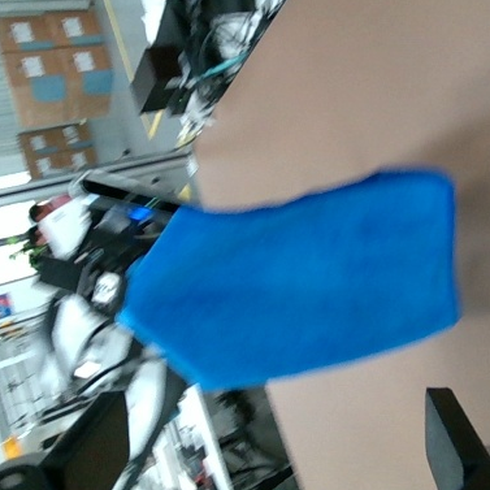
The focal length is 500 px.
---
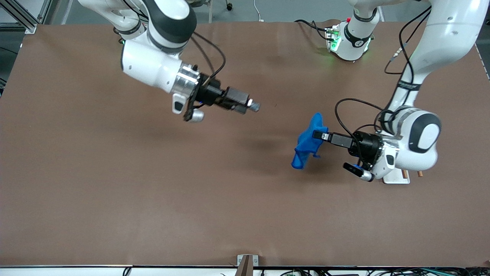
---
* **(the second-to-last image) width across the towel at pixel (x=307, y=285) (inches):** 4.5
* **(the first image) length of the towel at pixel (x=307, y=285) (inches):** 9.3
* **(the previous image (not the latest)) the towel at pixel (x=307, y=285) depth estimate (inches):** 13.1
